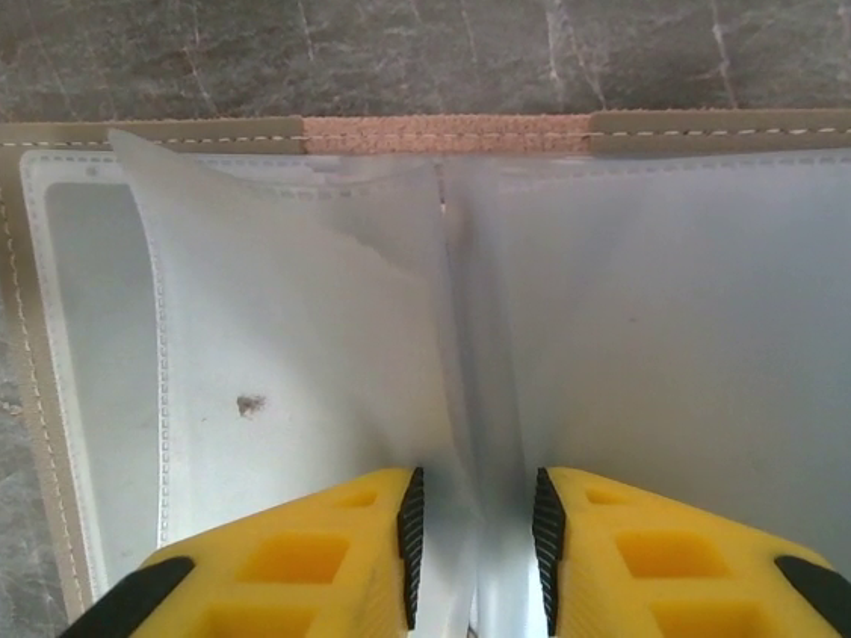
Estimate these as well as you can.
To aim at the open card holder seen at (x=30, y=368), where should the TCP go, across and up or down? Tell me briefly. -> 91 millimetres left and 3 millimetres up, roughly.
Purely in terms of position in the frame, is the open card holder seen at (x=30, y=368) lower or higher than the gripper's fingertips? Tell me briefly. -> The open card holder seen at (x=30, y=368) is higher in the frame.
